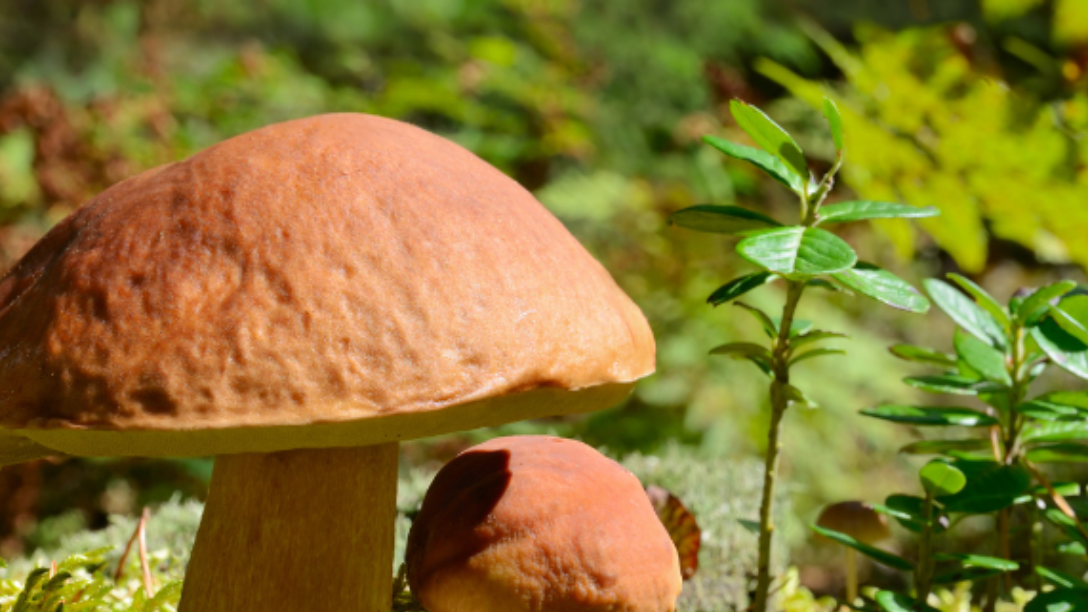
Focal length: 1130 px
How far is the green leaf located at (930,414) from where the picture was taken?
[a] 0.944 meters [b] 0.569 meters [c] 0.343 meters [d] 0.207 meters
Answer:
[d] 0.207 meters
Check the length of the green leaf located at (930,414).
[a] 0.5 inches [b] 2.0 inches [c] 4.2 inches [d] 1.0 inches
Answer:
[d] 1.0 inches
